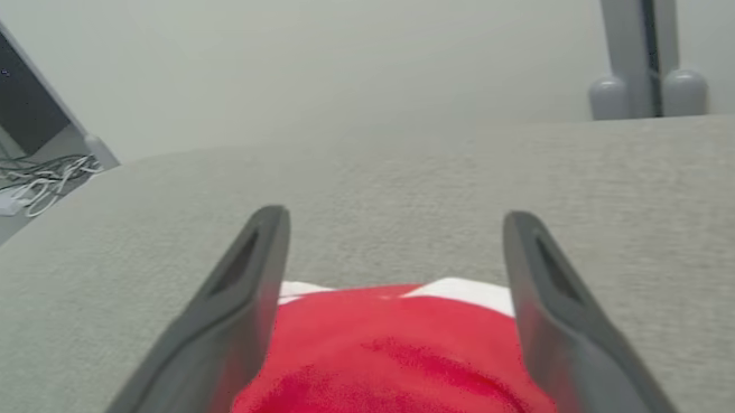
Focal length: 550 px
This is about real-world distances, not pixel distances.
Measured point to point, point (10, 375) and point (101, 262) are 93 mm apart.
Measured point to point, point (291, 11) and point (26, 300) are 443 mm apart.
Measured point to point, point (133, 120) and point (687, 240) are 967 mm apart.
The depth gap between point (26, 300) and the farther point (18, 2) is 518 mm.
